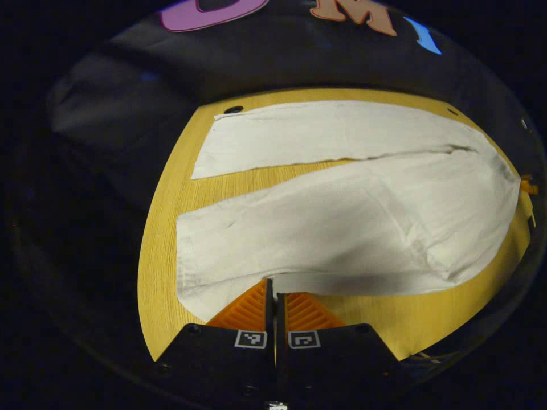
### I wonder if the point at (183, 167) is further away from the camera than the point at (315, 93).
A. Yes
B. No
B

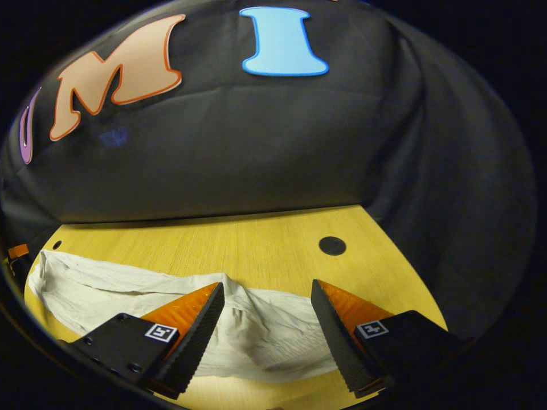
### I wonder if the point at (325, 288) is further away from the camera than the trousers near (266, 336).
A. No
B. Yes
A

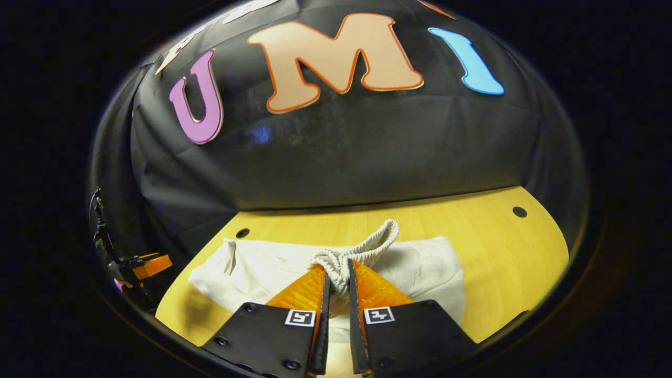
### I wonder if the point at (285, 243) is further away from the camera than the tabletop near (242, 232).
A. No
B. Yes
A

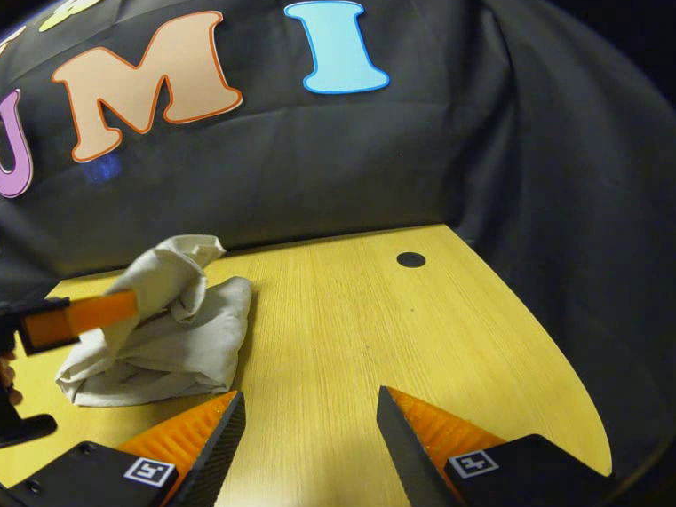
### I wonder if the point at (523, 414) is further away from the camera than the desk near (357, 324).
A. No
B. Yes
A

